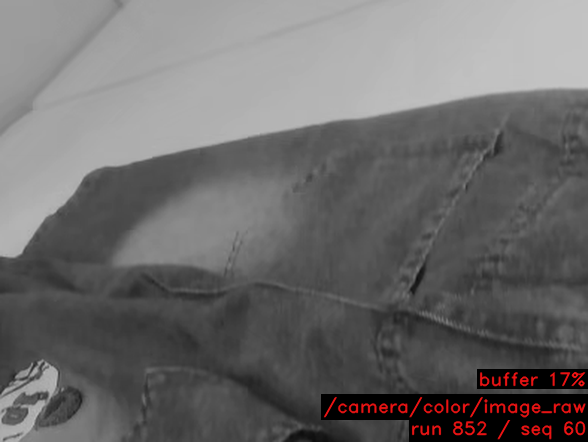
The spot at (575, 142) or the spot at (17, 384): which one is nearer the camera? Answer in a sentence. The spot at (575, 142) is in front.
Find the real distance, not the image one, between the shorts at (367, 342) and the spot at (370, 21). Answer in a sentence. I'd say 338 millimeters.
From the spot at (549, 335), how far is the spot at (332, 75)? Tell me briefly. About 329 millimeters, straight-line.
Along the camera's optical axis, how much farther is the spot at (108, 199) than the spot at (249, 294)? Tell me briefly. 252 millimeters.
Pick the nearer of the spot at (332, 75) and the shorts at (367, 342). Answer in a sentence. It's the shorts at (367, 342).
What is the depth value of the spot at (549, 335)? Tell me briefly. Somewhere near 276 millimeters.
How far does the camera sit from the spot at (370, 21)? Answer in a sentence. That's 603 millimeters.
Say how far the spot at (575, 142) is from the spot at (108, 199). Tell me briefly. 364 millimeters
